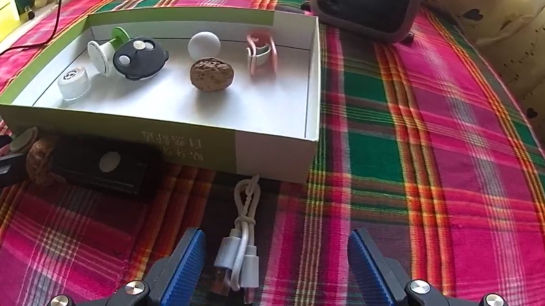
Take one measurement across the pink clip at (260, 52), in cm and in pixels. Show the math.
Real size ≈ 2.2 cm
Endpoints: (247, 53), (276, 51)
Apparent size = sqrt((276 - 247)^2 + (53 - 51)^2) = 29 px
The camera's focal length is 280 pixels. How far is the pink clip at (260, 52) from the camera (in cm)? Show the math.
Depth = focal length * real size / apparent size = 280 * 2.2 / 29 = 21.2 cm
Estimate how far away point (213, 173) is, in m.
0.148
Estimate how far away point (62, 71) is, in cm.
19.8
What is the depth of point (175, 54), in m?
0.214
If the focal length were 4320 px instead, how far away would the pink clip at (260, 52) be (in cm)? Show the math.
Depth = focal length * real size / apparent size = 4320 * 2.2 / 29 = 327.7 cm
